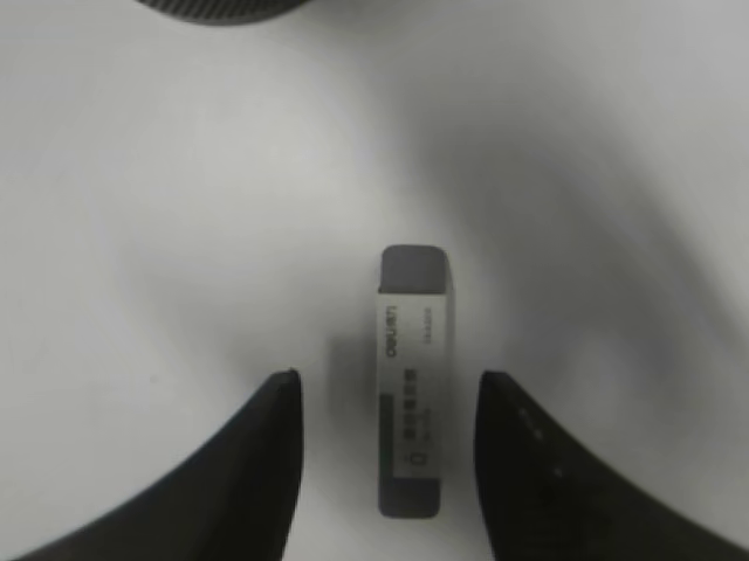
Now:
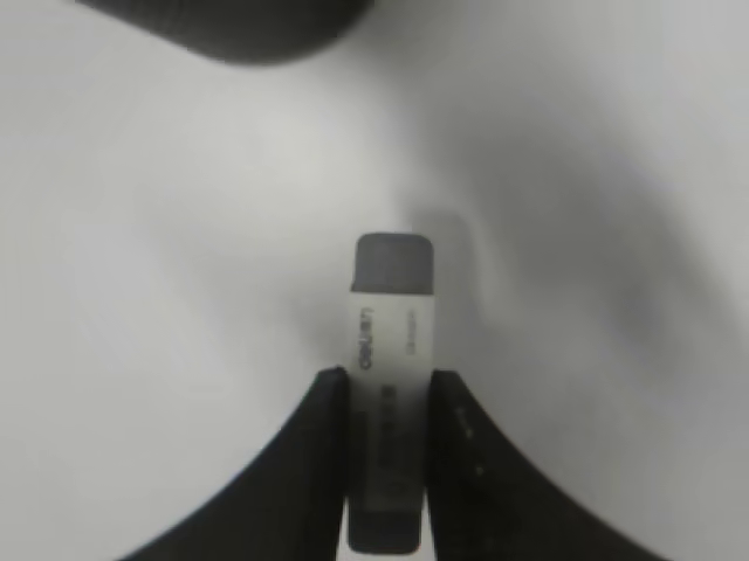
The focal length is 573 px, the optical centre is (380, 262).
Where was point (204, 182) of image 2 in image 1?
[166, 158]
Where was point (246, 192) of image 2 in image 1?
[213, 167]
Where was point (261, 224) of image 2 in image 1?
[231, 203]
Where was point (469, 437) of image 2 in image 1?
on the gripper
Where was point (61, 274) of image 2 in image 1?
[15, 266]
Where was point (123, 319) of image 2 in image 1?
[83, 314]
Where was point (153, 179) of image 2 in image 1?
[111, 157]
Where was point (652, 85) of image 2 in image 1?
[657, 29]
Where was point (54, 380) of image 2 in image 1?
[12, 384]
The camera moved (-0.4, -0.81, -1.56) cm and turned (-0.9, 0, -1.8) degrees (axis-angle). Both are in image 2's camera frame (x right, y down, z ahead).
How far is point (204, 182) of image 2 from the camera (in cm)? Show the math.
Same point in image 1: (166, 158)
Lens distortion: small
Without the rotation = (166, 158) rotated by (0.9, 0, 1.8) degrees = (169, 142)
Disparity in y = 142 - 182 = -40 px
Pixels from centre = 142 - 262 = -120 px
Depth = (focal length × move down - pixels from centre × move ahead) / disparity = (573 × (-0.81) - (-120) × (-1.56)) / (-40) = (-464.13 - 187.2) / (-40) = -651.33 / (-40) = 16.3 cm
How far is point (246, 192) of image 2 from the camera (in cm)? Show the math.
Same point in image 1: (213, 167)
Lens distortion: small
Without the rotation = (213, 167) rotated by (0.9, 0, 1.8) degrees = (216, 153)
Disparity in y = 153 - 192 = -39 px
Pixels from centre = 153 - 262 = -109 px
Depth = (focal length × move down - pixels from centre × move ahead) / disparity = (573 × (-0.81) - (-109) × (-1.56)) / (-39) = (-464.13 - 170.04) / (-39) = -634.17 / (-39) = 16.3 cm
